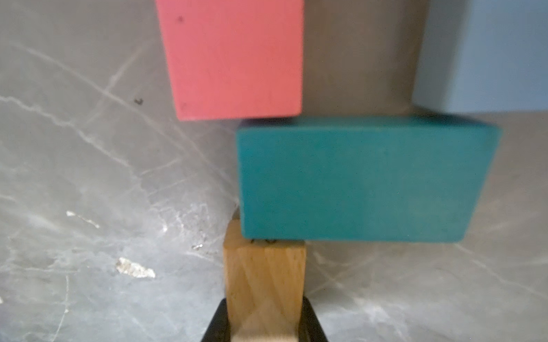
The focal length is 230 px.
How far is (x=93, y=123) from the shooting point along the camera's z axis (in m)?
0.06

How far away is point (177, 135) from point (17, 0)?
0.140 feet

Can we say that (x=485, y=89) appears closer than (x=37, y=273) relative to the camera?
Yes

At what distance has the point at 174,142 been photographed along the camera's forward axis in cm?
6.2

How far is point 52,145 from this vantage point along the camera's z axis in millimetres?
62

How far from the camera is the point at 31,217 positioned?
71mm

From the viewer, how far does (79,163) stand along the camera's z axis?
6.4 cm

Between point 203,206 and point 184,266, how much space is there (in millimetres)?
24

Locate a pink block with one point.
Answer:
(229, 41)

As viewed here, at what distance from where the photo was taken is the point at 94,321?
8.9 cm

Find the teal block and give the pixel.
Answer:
(363, 179)

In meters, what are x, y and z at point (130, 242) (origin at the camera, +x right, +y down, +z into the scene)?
(-0.048, 0.022, 0.074)

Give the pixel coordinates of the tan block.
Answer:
(264, 266)

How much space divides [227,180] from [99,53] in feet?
0.14

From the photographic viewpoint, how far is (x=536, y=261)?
77 millimetres

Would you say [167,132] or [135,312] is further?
[135,312]

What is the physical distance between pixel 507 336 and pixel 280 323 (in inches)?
3.40

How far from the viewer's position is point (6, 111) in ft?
0.19

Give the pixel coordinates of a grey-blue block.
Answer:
(503, 37)

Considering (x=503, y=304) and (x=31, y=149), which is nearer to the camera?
(x=31, y=149)

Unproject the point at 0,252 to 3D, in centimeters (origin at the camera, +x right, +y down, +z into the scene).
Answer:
(-9.7, 2.7, 7.6)
